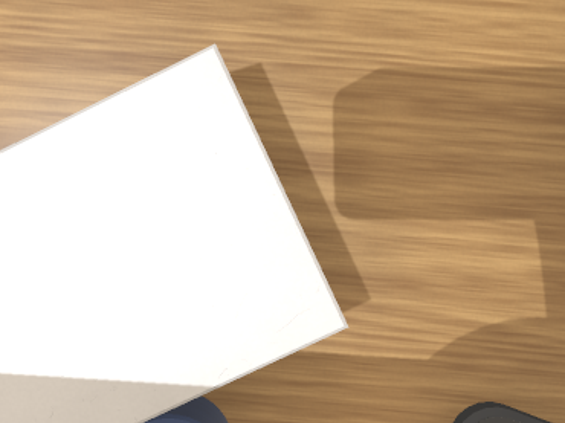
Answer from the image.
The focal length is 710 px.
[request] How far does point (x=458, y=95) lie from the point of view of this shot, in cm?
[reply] I'd estimate 18.6 cm.
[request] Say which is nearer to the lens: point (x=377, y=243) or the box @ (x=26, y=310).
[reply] The box @ (x=26, y=310), by the look of it.
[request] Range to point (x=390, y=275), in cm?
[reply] Close to 18.6 cm.
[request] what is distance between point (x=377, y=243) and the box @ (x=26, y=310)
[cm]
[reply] The distance is about 8.9 cm.
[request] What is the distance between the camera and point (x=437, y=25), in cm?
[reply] About 18.6 cm.
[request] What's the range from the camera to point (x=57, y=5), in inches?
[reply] Maybe 7.1 in.
